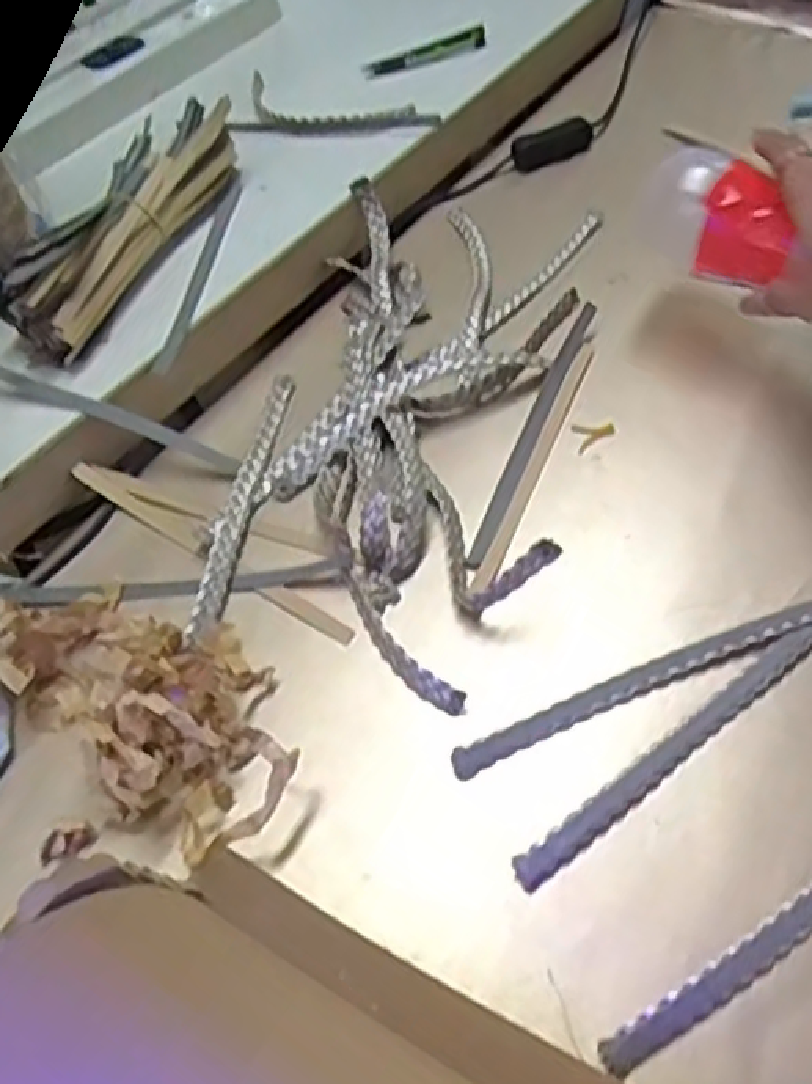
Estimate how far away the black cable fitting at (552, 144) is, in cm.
67.7
